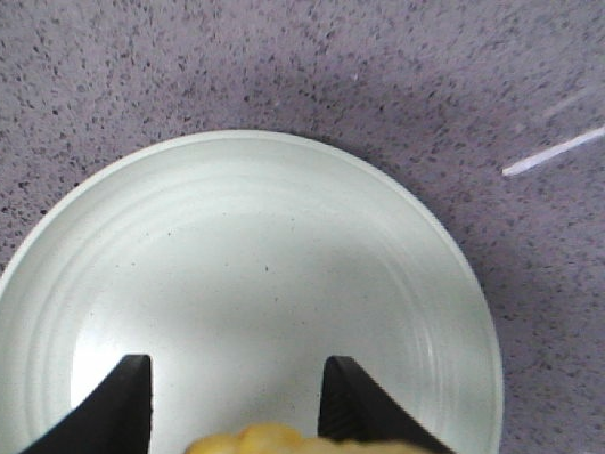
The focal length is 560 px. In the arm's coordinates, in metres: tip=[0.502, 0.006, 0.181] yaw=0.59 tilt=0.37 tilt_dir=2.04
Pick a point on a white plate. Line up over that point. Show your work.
White plate: pixel (238, 257)
Spot straight below the gripper: (243, 396)
Error right in the picture ≈ 0.006 m
Error up in the picture ≈ 0.029 m
Picture right, in the arm's axes = (cos(yaw), sin(yaw)) = (cos(0.59), sin(0.59)) = (0.831, 0.556)
Picture up, in the arm's axes = (-sin(yaw), cos(yaw)) = (-0.556, 0.831)
Move = error right × picture right + error up × picture up = 0.006 × (0.831, 0.556) + 0.029 × (-0.556, 0.831) = (-0.011, 0.027) m
Goal = tip + move = (0.502, 0.006) + (-0.011, 0.027) = (0.491, 0.033) m
Distance to move = √((-0.011)² + 0.027²) = 0.029 m
Lined up before the move (within 0.02 m)? 0.029 ≥ 0.02, so no
